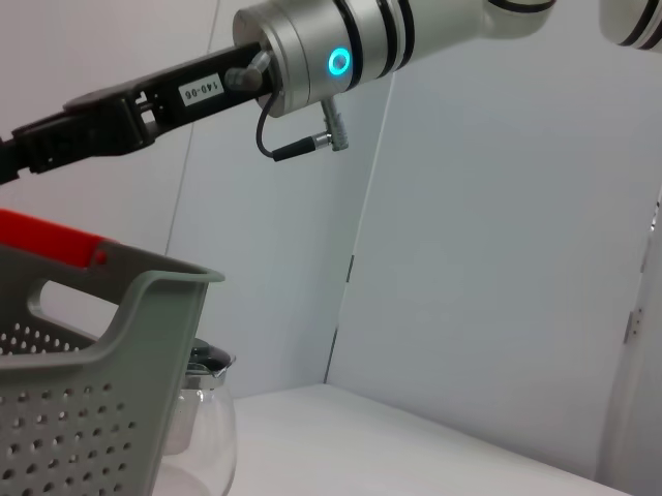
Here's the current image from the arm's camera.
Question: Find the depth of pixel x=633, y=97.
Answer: approx. 85.7 centimeters

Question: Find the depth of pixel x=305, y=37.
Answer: approx. 32.5 centimeters

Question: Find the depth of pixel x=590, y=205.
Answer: approx. 86.2 centimeters

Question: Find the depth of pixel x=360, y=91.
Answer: approx. 93.6 centimeters

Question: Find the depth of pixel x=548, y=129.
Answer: approx. 89.8 centimeters

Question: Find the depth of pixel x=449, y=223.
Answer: approx. 94.3 centimeters

